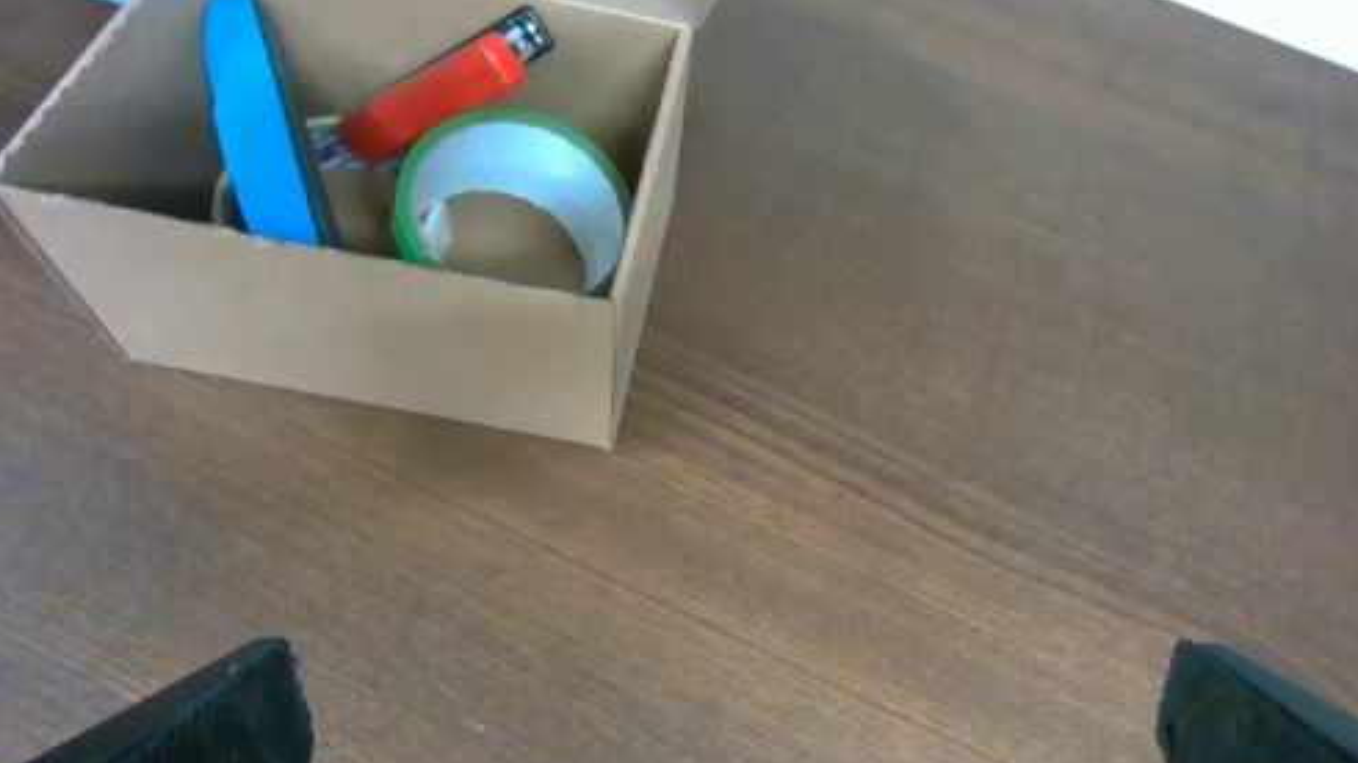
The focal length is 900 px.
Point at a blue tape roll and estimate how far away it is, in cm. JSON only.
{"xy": [266, 147], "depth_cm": 31.0}
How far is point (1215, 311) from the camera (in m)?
0.45
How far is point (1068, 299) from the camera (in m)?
0.43
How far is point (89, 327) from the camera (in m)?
0.35
